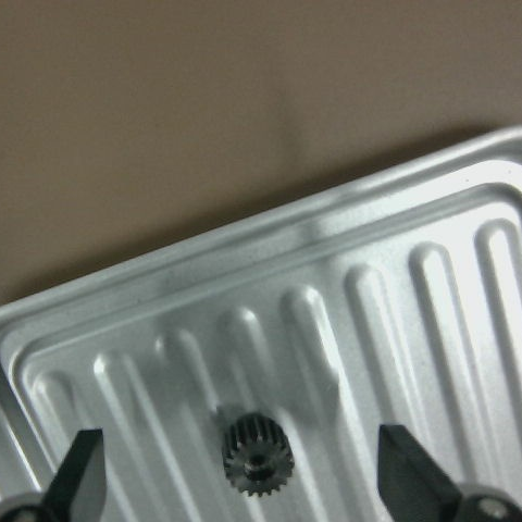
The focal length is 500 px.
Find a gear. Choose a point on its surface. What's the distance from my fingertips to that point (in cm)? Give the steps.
Where the fingertips would meet: pixel (239, 446), depth ≈ 16.0 cm
Gear: pixel (258, 456), depth ≈ 15.2 cm
Forward = object depth - fingertip depth = 15.2 - 16.0 = -0.8 cm
Right of the fingertips ≈ 0.5 cm
Down from the fingertips ≈ 0.0 cm
Distance = √(forward² + right² + down²) = √((-0.8)² + 0.5² + 0.0²) = 0.9 cm
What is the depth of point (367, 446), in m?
0.162
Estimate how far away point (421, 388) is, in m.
0.157
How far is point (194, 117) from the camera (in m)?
0.141
